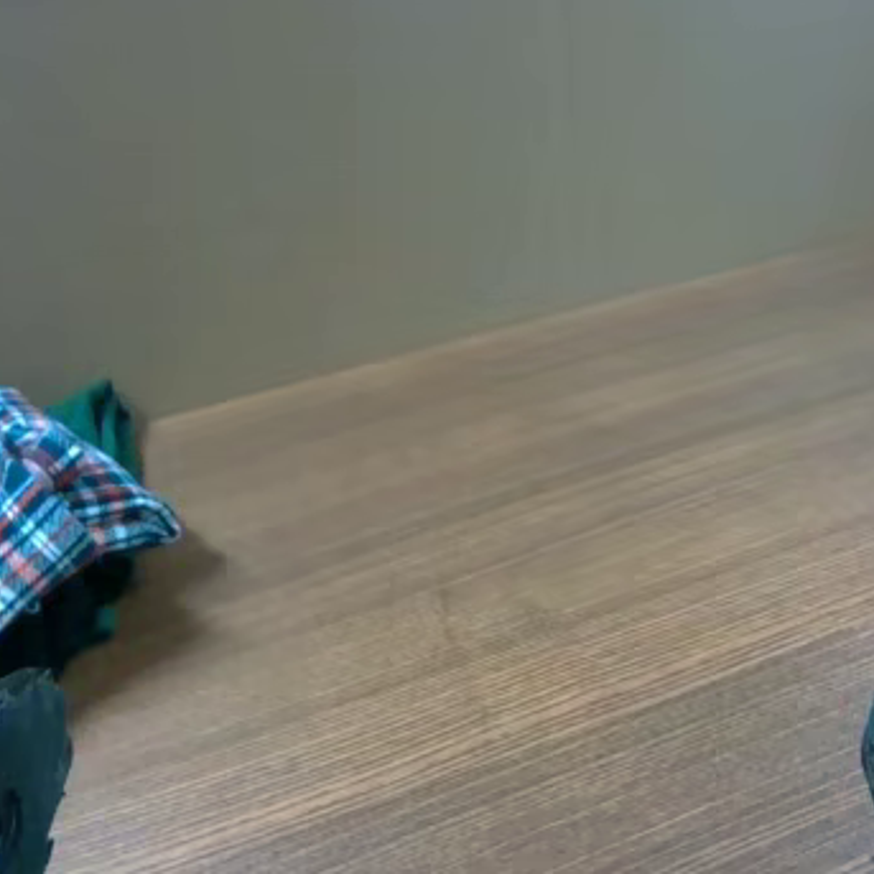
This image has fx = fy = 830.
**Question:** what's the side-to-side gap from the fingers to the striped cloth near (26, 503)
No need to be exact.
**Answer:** About 18 cm left, I think.

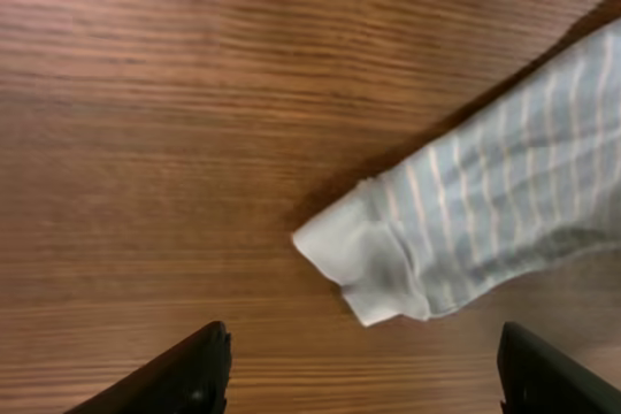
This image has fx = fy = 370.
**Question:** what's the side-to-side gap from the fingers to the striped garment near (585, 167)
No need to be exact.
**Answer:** About 9 cm right, I think.

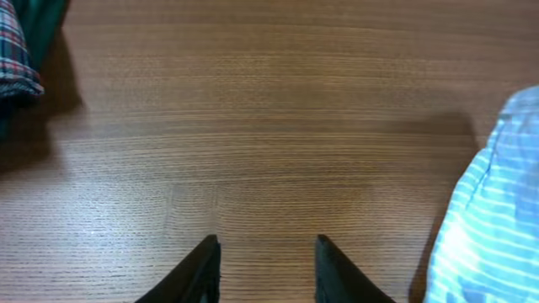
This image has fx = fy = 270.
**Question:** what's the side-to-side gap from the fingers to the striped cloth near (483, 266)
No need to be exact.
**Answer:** About 17 cm right, I think.

